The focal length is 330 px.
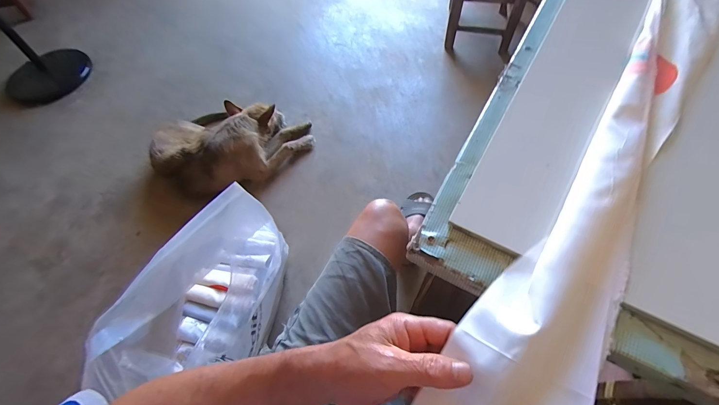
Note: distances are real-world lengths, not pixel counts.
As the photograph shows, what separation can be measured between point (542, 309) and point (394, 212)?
11.91 inches

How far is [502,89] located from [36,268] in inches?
56.47

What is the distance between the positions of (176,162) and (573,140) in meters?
1.092

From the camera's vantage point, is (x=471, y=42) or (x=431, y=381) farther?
(x=471, y=42)

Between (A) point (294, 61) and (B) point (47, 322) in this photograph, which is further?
(A) point (294, 61)

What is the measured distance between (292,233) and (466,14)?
4.459ft

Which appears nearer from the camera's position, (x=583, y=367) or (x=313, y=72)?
(x=583, y=367)

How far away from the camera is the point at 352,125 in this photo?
1.301 m

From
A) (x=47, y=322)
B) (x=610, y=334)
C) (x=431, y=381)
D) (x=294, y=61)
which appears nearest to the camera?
(x=431, y=381)

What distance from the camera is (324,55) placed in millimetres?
1526

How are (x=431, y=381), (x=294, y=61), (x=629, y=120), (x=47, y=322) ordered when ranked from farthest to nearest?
(x=294, y=61), (x=47, y=322), (x=629, y=120), (x=431, y=381)

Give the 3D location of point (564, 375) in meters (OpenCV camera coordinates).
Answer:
(0.158, 0.134, 0.259)

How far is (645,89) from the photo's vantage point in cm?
40.2

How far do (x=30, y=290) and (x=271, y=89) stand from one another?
1099mm

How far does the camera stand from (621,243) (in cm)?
30.5

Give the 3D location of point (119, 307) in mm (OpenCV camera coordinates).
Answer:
(-337, 147, 449)

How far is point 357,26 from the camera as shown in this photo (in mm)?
1650

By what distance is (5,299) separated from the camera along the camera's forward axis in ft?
3.329

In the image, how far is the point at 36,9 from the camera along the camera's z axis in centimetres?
148.1

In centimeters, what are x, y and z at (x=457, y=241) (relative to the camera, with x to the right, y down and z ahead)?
(9.9, 3.9, 33.7)

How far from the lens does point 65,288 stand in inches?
41.84

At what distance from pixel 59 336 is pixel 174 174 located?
62.2 cm

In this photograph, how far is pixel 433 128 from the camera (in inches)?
50.81
